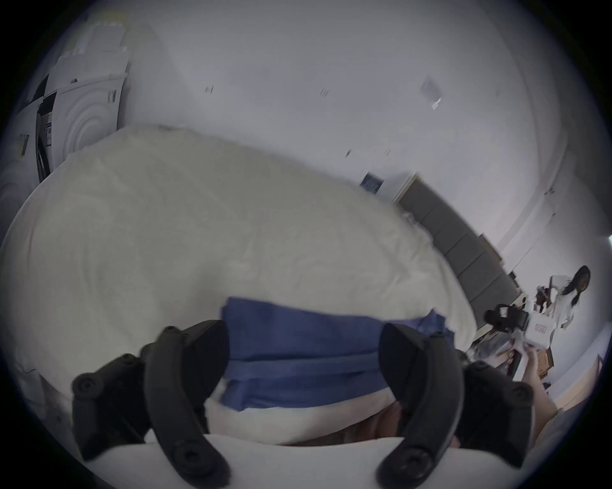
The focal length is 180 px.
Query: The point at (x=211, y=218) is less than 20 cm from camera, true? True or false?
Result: false
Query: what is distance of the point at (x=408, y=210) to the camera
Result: about 122.3 cm
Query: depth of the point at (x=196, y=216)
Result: about 37.4 cm
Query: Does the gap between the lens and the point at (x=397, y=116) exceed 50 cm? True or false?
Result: true
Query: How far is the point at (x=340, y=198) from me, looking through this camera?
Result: about 85.2 cm
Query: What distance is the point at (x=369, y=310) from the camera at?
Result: about 43.3 cm
